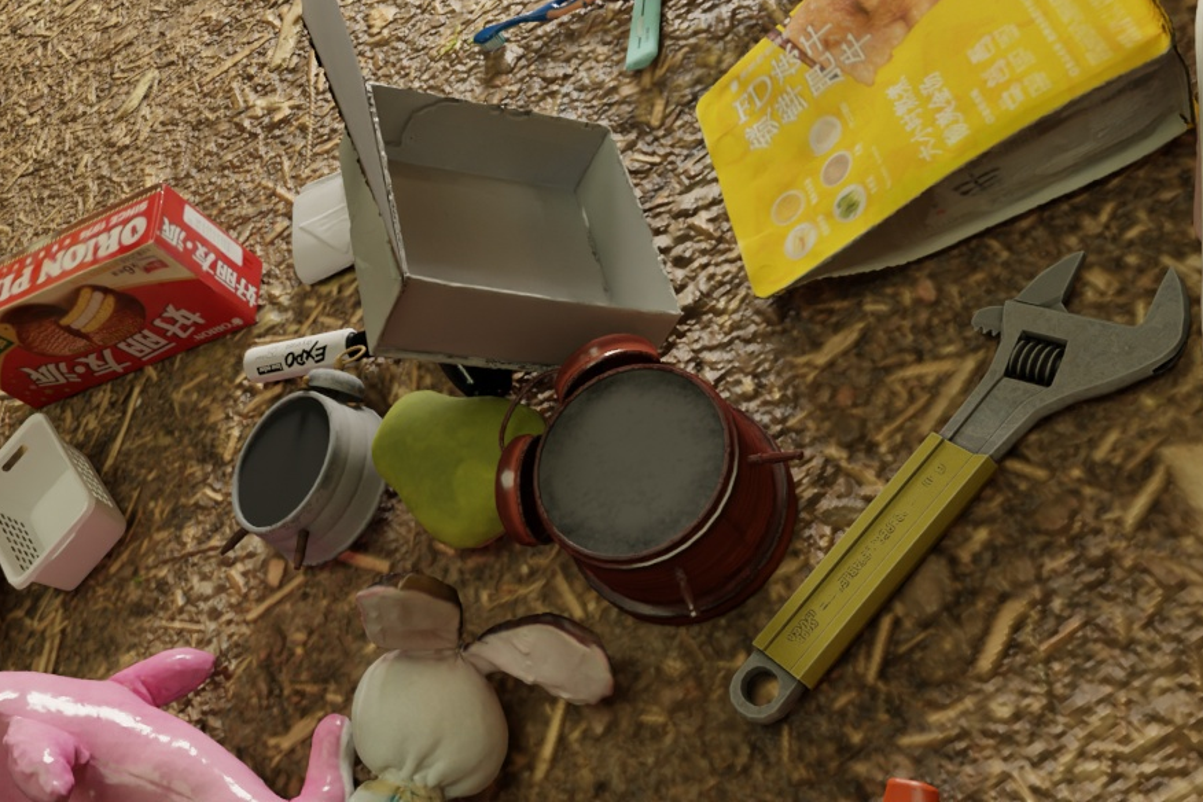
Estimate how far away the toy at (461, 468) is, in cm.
70.7
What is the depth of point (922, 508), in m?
0.555
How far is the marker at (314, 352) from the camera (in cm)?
83.8
